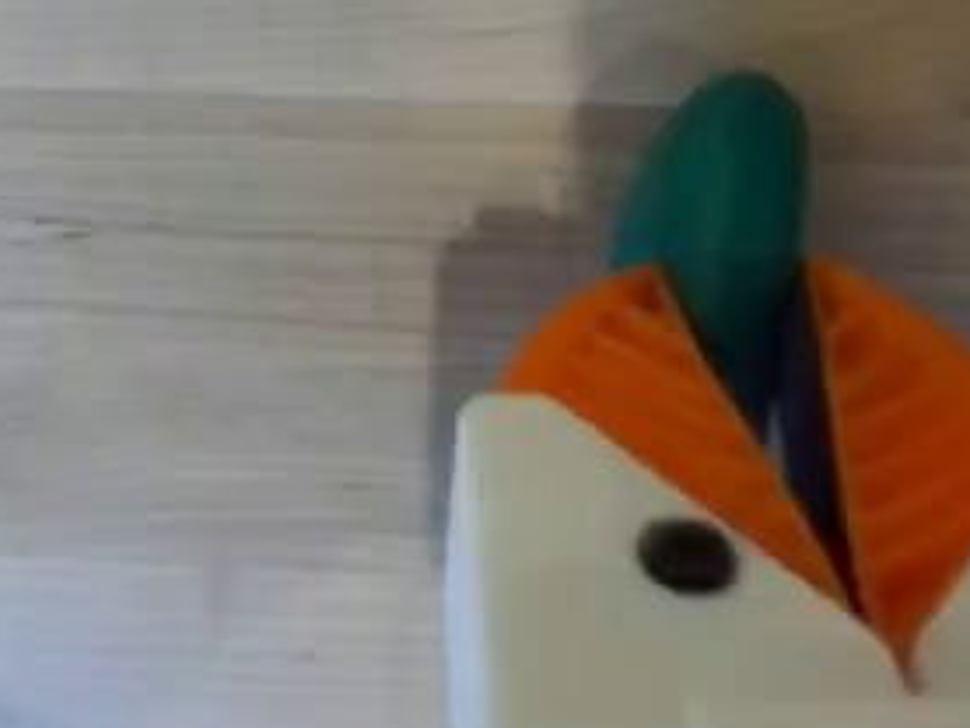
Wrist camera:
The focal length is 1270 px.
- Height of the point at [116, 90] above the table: 0.000 m
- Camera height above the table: 0.217 m
